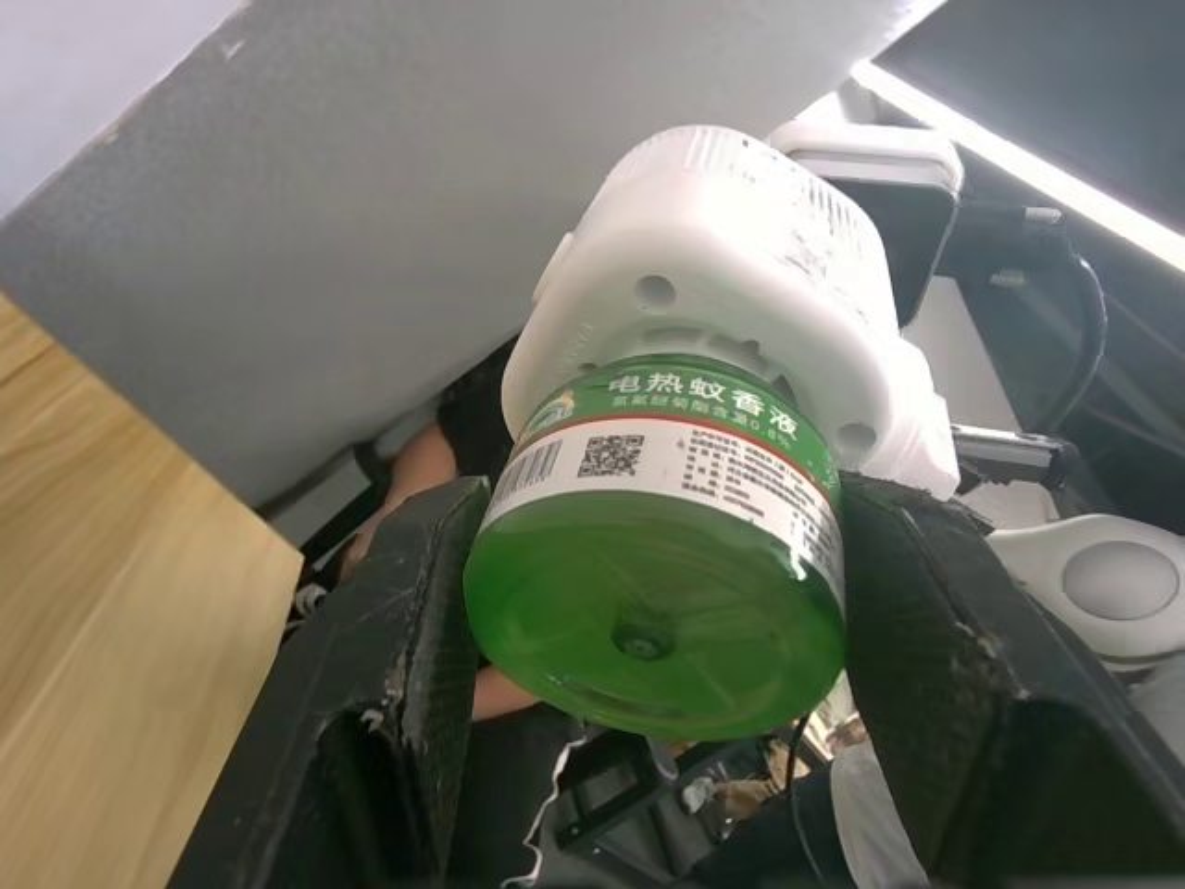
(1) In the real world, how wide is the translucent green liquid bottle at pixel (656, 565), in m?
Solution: 0.039 m
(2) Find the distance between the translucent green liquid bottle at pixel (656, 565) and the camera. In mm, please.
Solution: 72 mm
